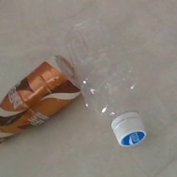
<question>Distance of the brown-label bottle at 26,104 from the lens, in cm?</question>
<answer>38.8 cm</answer>
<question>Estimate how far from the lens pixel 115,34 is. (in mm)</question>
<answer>452 mm</answer>
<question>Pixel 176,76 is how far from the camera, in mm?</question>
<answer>379 mm</answer>
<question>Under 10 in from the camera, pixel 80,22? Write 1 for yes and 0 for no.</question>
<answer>0</answer>
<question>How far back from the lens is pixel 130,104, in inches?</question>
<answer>15.3 in</answer>
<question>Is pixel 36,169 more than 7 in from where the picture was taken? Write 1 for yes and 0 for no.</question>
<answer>1</answer>
